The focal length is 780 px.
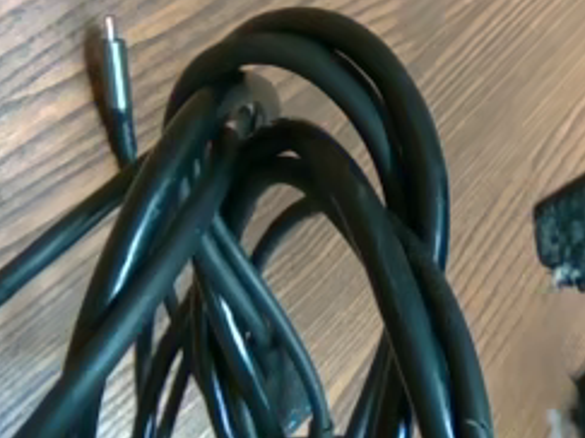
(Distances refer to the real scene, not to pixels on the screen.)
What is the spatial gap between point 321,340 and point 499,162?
151mm

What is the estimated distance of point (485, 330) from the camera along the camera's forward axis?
41.5 cm

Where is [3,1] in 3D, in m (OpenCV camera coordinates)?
(-0.081, -0.063, 0.264)

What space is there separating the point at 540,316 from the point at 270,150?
377 mm

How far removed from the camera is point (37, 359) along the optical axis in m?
0.269

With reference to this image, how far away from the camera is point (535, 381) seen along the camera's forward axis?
17.65 inches

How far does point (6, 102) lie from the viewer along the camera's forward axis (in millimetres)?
264

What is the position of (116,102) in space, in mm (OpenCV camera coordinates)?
(-54, -37, 279)

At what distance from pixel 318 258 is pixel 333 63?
23.4cm

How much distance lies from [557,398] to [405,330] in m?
0.417

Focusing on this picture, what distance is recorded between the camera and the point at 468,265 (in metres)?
0.404

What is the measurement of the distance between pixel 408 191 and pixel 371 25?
0.883ft

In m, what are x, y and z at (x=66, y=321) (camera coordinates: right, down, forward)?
(-0.070, 0.034, 0.274)

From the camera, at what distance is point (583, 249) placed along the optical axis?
159 millimetres

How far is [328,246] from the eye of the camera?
0.344 metres

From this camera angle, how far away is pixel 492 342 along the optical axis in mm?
420

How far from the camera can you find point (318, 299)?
1.120ft
